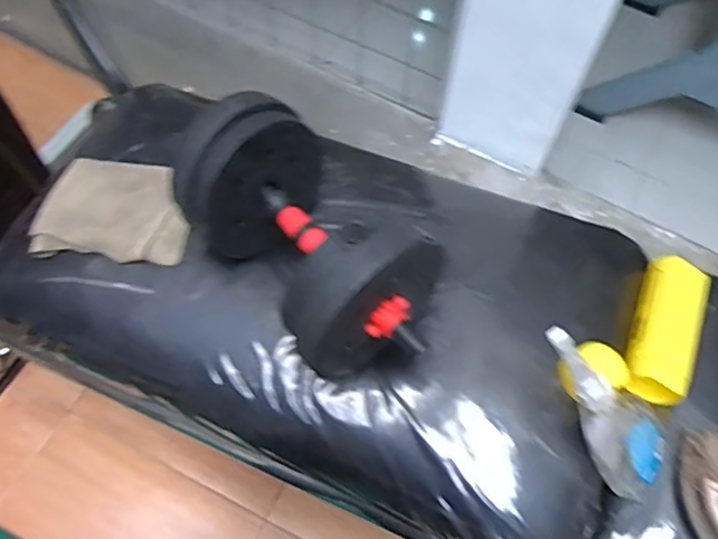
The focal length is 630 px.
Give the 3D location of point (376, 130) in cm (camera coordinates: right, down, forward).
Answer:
(5.1, -41.0, 184.4)

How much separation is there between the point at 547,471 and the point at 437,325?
12.55 inches

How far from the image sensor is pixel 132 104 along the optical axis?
3.379 feet

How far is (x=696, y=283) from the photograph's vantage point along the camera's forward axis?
2.596ft

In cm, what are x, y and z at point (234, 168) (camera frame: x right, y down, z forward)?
(-14.0, -11.4, 70.4)

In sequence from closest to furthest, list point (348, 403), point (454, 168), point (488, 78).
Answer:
point (348, 403), point (488, 78), point (454, 168)

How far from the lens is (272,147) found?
29.14 inches

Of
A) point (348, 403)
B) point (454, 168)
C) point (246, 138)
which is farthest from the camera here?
point (454, 168)

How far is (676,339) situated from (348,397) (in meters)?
0.46

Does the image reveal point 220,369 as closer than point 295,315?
No

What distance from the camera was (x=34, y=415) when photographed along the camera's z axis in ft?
4.47

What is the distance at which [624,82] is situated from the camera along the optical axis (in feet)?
6.66

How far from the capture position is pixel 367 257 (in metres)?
0.60

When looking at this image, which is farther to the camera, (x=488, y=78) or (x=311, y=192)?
(x=488, y=78)

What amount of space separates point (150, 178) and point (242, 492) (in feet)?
2.40

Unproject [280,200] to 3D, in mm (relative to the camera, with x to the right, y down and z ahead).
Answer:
(-97, -84, 767)

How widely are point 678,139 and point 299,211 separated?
183.4 cm

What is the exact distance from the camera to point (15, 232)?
89.5 cm

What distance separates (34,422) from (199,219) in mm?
897

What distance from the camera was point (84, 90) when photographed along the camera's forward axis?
1.72 metres

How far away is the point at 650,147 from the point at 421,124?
88.3cm

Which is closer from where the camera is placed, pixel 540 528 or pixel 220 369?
pixel 540 528

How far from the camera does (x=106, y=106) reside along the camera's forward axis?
109.7 cm
